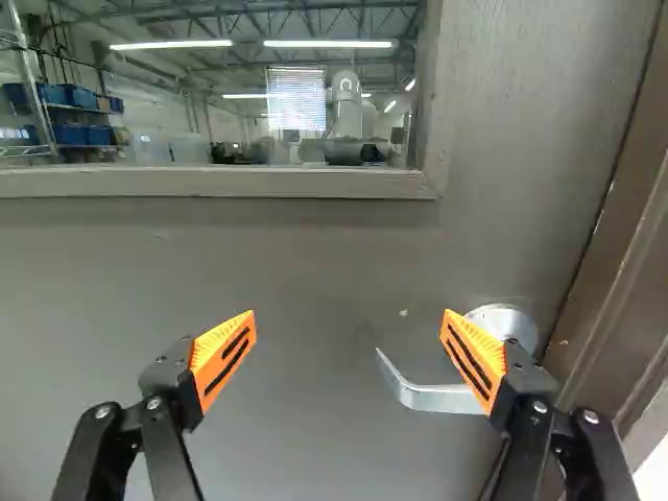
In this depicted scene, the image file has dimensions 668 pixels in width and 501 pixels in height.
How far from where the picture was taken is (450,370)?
10.88 inches

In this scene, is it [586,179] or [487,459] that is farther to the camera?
[487,459]

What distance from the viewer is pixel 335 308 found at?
0.255 metres

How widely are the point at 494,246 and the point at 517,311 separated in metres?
0.070

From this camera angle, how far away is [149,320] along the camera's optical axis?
0.268 m

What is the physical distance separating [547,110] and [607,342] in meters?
0.199

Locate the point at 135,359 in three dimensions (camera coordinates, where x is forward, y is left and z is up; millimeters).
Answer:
(288, 243, -115)

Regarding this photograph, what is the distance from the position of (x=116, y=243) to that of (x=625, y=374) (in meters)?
0.464

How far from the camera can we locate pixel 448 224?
0.226 metres

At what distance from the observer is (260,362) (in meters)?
0.282

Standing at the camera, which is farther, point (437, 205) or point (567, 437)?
point (437, 205)

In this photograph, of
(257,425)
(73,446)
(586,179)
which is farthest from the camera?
(257,425)

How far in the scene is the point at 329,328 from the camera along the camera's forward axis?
0.264 metres

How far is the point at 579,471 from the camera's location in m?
0.094

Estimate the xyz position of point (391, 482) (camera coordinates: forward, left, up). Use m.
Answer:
(0.362, -0.072, -0.326)

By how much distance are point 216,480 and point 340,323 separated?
35.1 cm

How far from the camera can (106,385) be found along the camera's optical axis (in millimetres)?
306

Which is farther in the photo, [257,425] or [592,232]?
[257,425]

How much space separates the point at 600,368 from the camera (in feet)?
0.689

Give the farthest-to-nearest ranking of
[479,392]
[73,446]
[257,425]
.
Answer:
[257,425] > [479,392] > [73,446]

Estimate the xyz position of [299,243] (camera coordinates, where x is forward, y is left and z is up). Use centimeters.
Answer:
(23.9, 4.2, 1.7)

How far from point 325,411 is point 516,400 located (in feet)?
0.843

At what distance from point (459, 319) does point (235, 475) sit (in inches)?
16.63
